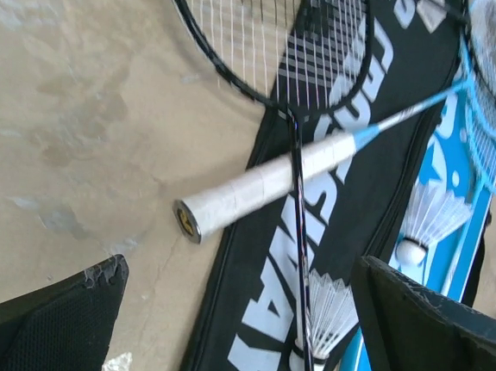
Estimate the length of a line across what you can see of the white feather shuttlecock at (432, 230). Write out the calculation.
True span ≈ 7.1 cm
Edge pixels: (423, 259), (446, 190)
Span in pixels = √((446 - 423)² + (259 - 190)²) = 73 px
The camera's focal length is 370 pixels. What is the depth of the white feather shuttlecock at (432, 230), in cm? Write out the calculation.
Distance = focal length × true span / span in pixels = 370 × 7.1 / 73 = 36.0 cm
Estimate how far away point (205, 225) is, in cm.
22.2
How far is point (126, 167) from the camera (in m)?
0.221
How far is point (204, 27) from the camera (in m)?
0.260
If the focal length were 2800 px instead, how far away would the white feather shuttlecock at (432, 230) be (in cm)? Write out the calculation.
Distance = focal length × true span / span in pixels = 2800 × 7.1 / 73 = 272.3 cm
